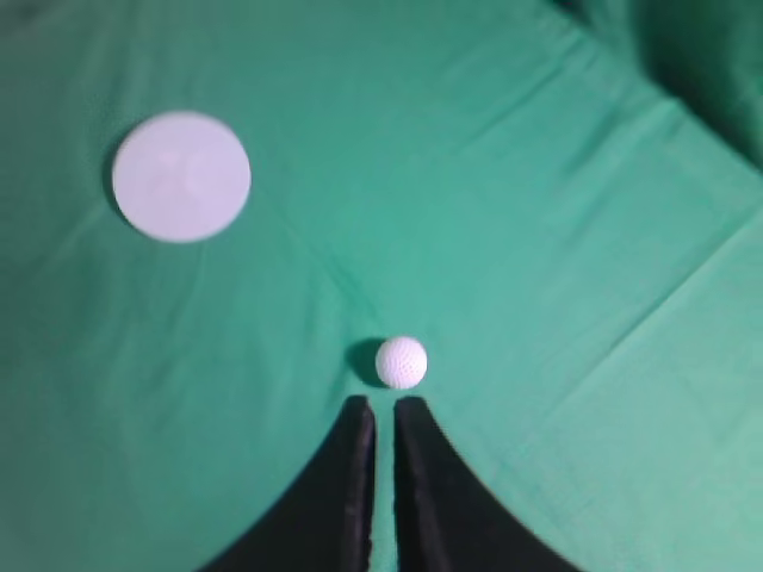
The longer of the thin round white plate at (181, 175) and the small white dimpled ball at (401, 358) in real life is the thin round white plate.
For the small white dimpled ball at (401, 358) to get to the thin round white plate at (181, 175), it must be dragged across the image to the left.
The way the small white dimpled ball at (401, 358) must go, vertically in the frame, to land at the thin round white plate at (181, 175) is up.
